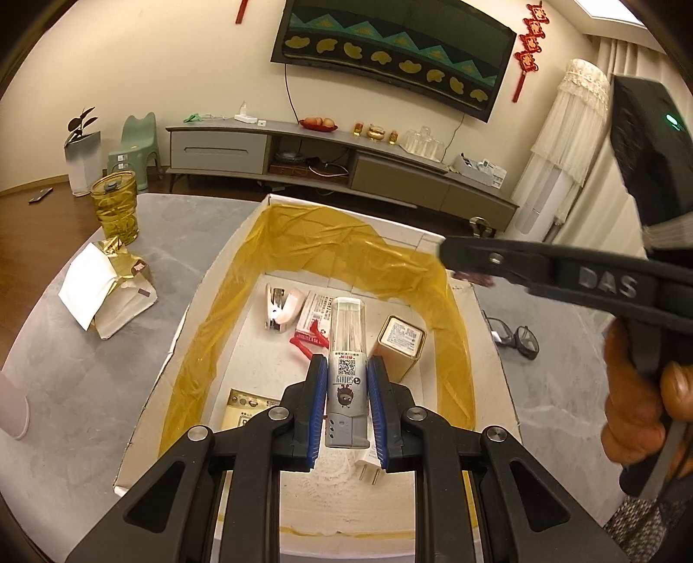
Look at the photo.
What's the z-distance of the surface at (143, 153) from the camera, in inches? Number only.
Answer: 43.9
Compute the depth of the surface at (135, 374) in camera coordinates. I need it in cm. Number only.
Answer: 20.5
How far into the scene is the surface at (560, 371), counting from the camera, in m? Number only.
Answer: 0.356
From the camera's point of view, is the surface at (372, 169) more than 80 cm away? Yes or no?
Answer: yes
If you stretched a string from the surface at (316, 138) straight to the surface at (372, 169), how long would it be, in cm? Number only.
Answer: 34.2
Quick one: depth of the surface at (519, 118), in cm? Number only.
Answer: 134.0
